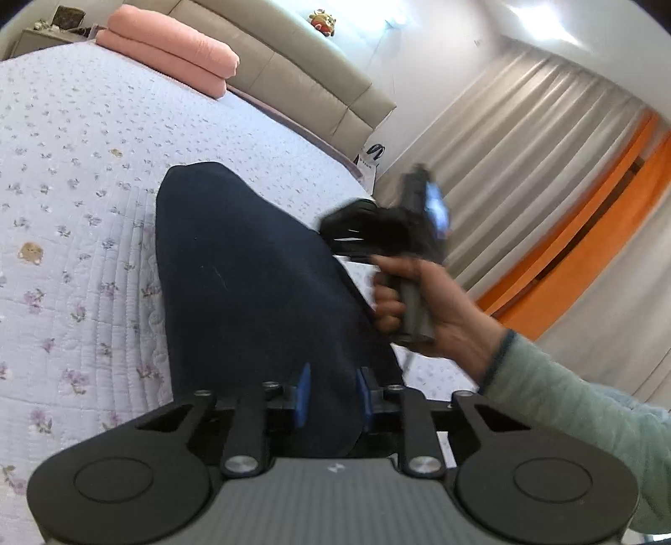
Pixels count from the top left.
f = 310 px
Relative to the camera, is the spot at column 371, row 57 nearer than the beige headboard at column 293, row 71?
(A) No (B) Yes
(A)
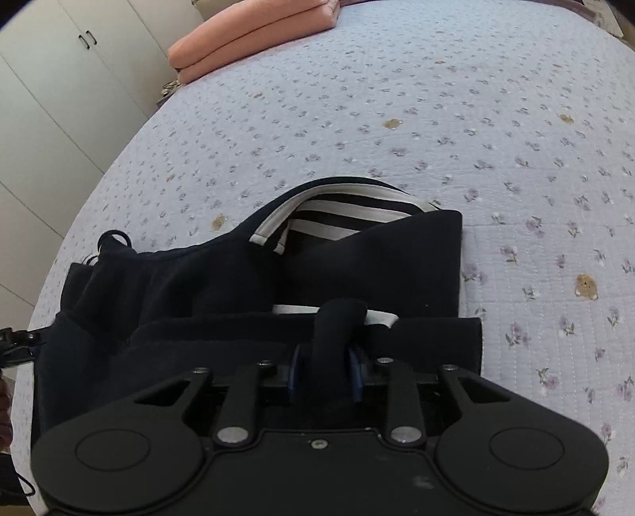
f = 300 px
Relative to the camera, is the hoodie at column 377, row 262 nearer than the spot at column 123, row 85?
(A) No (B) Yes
(B)
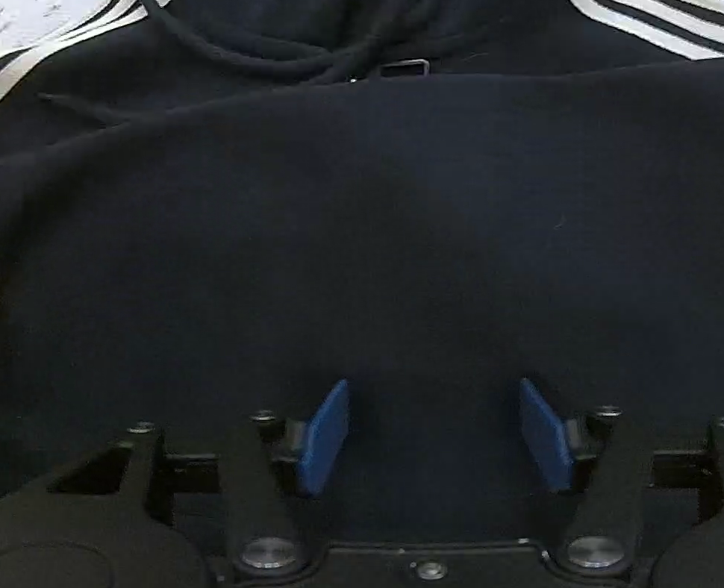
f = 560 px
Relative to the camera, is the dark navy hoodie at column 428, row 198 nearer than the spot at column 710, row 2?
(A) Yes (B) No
(A)
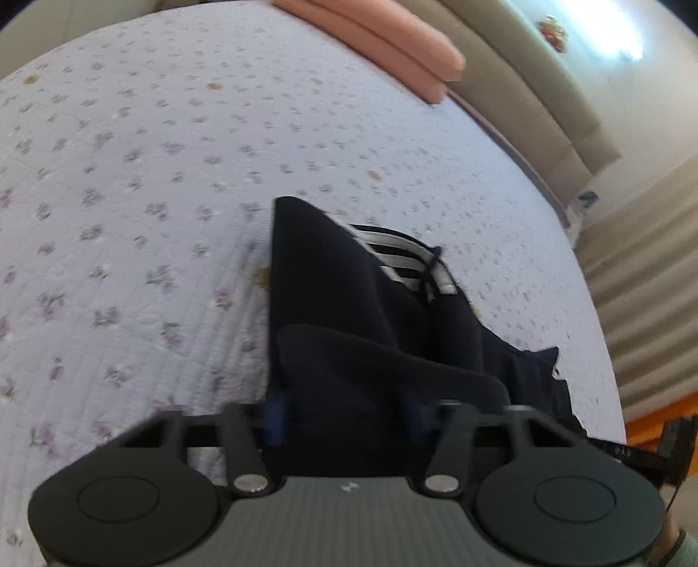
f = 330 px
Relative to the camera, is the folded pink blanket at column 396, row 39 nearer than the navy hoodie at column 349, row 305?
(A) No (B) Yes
(A)
